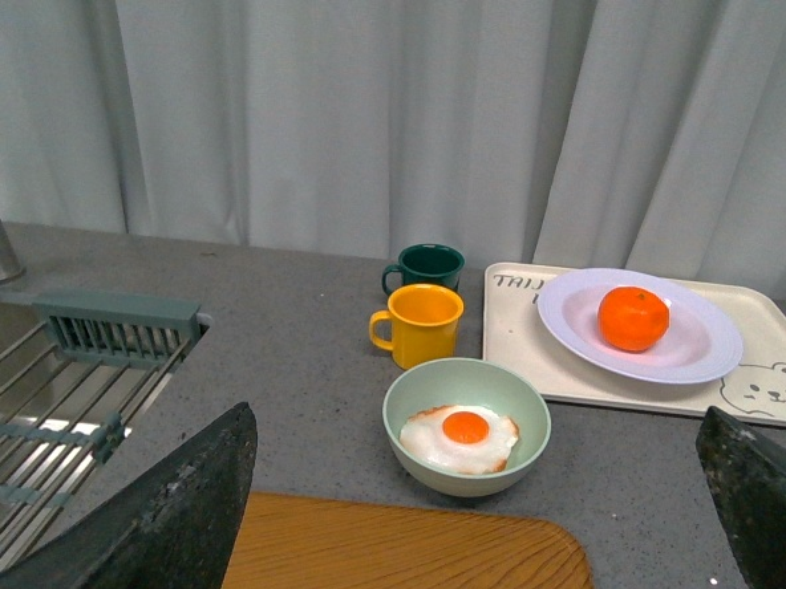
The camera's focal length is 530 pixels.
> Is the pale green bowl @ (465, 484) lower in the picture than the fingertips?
yes
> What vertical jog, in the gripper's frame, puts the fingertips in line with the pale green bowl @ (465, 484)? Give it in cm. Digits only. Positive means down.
22.0
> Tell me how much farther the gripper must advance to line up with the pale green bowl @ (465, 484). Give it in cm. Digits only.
19.2
